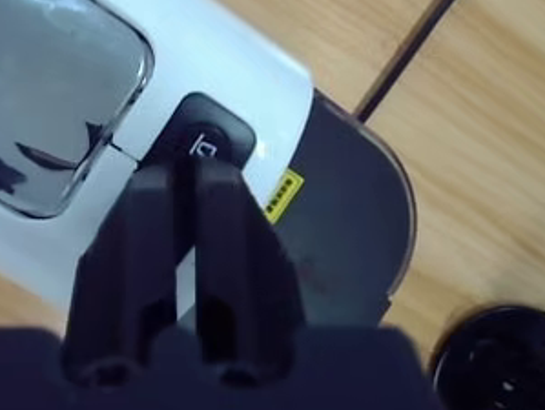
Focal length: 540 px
Along the camera's viewing axis, the spot at pixel x=463, y=265 is 40.5 cm out.
Comparing the spot at pixel x=112, y=82 with the spot at pixel x=338, y=24, the object at greater depth is the spot at pixel x=338, y=24.
The spot at pixel x=414, y=104 appears at a camera distance of 38.0 cm.
Out of the spot at pixel x=454, y=345 and the spot at pixel x=199, y=159, closest to the camera is the spot at pixel x=199, y=159.
The spot at pixel x=463, y=265 and the spot at pixel x=338, y=24 are 18.6 cm apart.
